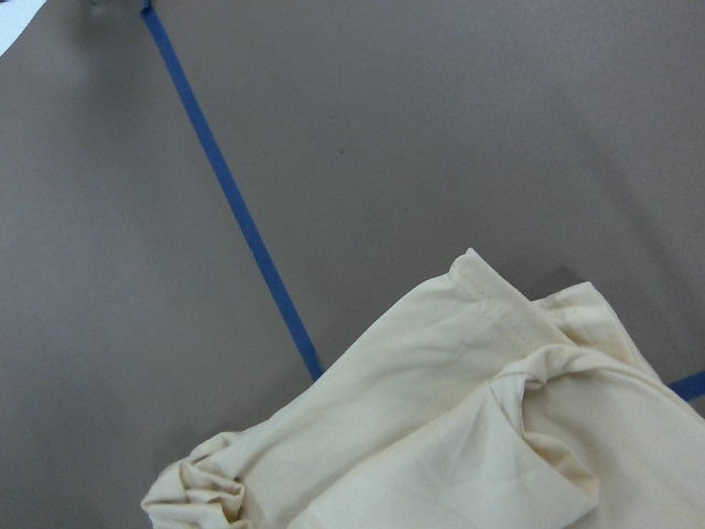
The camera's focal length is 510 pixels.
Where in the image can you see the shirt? (464, 441)
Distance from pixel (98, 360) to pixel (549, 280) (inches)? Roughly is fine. 12
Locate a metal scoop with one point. not in the image
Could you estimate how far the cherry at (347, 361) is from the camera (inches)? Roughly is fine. cherry not visible
